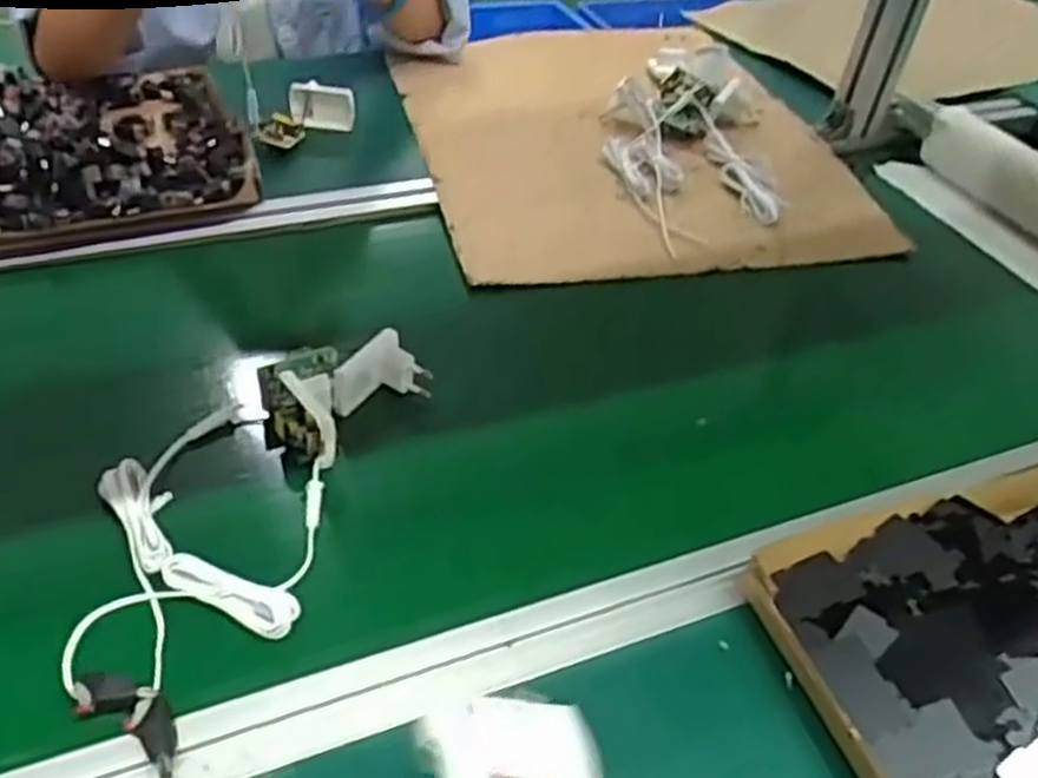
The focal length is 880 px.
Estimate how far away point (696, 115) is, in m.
0.862
